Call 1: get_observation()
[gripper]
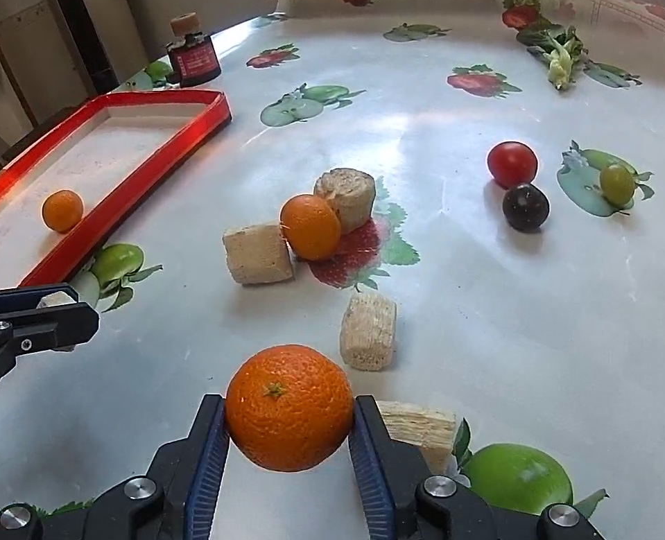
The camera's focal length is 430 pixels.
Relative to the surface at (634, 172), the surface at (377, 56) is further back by 0.19m.
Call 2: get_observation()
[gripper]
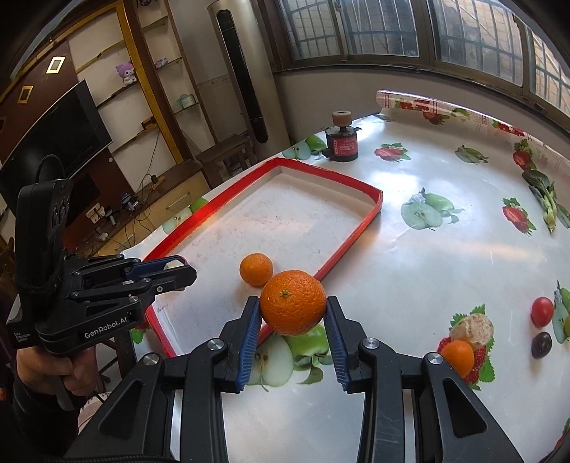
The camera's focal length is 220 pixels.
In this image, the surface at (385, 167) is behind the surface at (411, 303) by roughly 0.17m.
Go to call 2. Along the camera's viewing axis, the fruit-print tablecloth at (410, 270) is 0.20m out.
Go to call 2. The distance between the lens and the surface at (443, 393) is 0.04m.
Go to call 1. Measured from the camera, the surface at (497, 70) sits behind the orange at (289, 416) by 0.30m.
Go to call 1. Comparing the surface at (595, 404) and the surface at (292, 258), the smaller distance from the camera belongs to the surface at (595, 404).
